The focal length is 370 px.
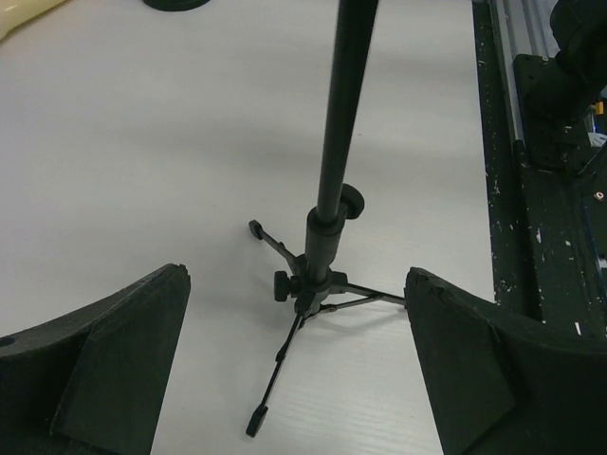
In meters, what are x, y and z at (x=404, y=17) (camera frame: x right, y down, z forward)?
(0.151, -0.319, 0.556)

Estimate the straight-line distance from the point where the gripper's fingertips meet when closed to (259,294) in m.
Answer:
0.191

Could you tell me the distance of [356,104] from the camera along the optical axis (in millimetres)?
123

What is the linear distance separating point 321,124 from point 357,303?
0.731 feet

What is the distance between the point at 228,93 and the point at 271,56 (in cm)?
9.1

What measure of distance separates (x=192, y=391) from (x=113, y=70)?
1.352 ft

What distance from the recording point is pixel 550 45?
1.736 feet

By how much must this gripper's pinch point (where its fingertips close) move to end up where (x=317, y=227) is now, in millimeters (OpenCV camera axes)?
(10, -19, 39)

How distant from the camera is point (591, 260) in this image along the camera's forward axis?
1.172 feet

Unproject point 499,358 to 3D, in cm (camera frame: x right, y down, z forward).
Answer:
(4.3, 2.8, 8.1)

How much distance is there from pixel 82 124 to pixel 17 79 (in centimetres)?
12.7

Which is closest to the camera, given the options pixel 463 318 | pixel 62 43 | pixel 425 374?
pixel 463 318

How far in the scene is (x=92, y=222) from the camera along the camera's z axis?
1.193 feet

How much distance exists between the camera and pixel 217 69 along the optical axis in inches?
19.00

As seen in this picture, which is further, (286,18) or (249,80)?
(286,18)

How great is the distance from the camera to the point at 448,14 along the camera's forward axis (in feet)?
1.851

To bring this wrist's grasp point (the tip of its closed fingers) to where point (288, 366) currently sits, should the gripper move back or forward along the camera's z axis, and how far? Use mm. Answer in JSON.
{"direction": "forward", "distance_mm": 154}

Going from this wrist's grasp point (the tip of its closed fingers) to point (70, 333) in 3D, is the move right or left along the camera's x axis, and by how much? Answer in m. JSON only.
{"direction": "left", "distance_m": 0.047}

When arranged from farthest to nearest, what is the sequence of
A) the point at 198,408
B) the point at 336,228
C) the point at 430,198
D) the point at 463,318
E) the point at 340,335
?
1. the point at 430,198
2. the point at 340,335
3. the point at 198,408
4. the point at 336,228
5. the point at 463,318

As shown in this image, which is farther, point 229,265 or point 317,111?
point 317,111

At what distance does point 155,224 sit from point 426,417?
0.969ft

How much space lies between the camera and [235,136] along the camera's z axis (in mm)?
426

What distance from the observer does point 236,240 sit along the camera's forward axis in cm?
35.9

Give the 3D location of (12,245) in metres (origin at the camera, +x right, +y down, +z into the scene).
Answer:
(-0.276, 0.016, 0.348)

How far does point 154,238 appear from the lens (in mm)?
357

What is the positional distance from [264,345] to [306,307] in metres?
0.083

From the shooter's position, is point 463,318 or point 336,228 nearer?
point 463,318
